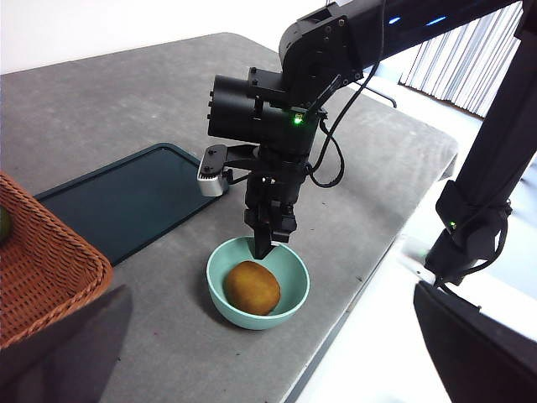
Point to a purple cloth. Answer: I can't spot any purple cloth.
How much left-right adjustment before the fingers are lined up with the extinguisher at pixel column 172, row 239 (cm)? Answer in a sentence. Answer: I'd need a view that shows the extinguisher, and this one doesn't.
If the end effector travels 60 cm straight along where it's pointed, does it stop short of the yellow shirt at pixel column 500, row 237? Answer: I can't find the yellow shirt in this picture.
